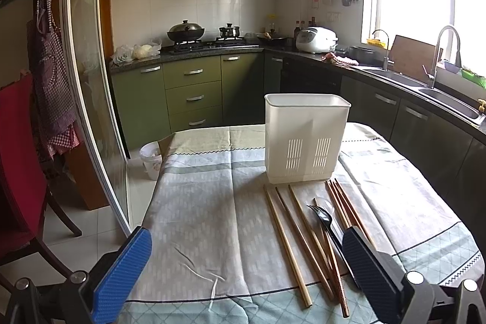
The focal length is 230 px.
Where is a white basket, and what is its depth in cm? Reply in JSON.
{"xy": [305, 126], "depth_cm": 37.0}
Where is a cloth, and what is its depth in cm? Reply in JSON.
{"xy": [213, 312], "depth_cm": 23.5}
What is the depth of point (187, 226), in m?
0.354
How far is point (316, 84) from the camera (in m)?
1.390
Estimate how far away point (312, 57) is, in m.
1.387
